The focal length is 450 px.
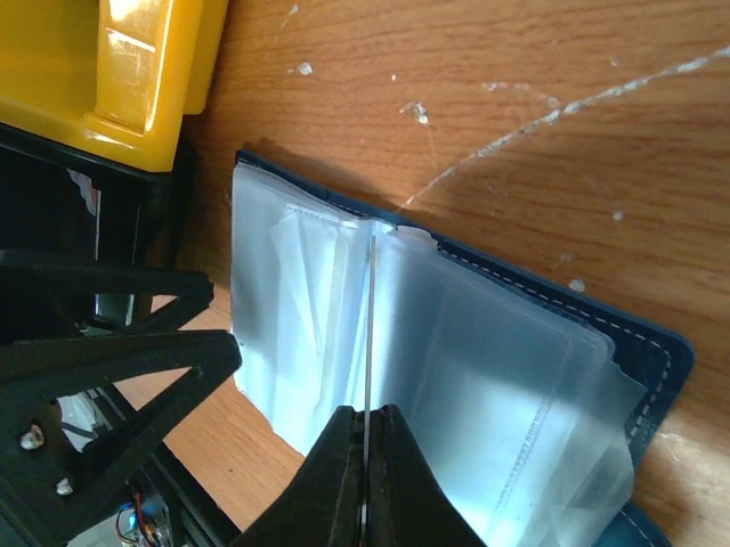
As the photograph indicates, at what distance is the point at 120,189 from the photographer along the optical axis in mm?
170

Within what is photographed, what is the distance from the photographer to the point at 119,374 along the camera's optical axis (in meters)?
0.134

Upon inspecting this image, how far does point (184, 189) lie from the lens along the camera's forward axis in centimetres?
20.8

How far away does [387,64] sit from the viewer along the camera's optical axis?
0.394 feet

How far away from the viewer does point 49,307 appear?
0.573 ft

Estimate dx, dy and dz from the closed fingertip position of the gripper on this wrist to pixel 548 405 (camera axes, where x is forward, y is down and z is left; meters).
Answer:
(0.001, -0.004, -0.038)

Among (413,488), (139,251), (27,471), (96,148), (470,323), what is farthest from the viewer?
(139,251)

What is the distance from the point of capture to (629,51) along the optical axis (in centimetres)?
8.2

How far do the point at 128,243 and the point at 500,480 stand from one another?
0.556 feet

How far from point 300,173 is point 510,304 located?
0.293ft

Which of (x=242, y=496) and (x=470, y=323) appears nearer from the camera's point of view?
(x=470, y=323)

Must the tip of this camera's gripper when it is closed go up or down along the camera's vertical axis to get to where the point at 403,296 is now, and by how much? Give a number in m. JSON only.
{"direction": "up", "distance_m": 0.026}

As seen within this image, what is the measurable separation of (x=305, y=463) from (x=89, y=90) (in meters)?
0.163

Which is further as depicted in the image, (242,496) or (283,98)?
(242,496)

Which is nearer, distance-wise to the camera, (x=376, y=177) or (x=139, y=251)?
(x=376, y=177)

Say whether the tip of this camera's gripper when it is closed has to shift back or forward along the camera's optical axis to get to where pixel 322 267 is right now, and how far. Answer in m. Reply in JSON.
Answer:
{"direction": "forward", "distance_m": 0.040}

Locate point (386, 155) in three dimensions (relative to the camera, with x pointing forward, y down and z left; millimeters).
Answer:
(127, -33, -6)

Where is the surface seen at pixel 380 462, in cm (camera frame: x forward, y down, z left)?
(7.0, 3.0, -0.2)

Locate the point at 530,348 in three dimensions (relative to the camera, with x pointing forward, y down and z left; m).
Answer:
(0.096, 0.017, -0.036)

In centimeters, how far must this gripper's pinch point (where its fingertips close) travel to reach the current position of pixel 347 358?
4.4

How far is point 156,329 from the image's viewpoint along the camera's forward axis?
0.197 metres

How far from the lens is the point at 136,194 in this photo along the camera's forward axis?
171mm

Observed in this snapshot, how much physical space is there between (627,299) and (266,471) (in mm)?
198

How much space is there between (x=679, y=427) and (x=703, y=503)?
0.016 m

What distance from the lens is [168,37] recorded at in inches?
5.29

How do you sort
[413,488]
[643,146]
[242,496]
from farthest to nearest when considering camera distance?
[242,496] > [643,146] > [413,488]

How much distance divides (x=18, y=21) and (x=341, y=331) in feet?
0.587
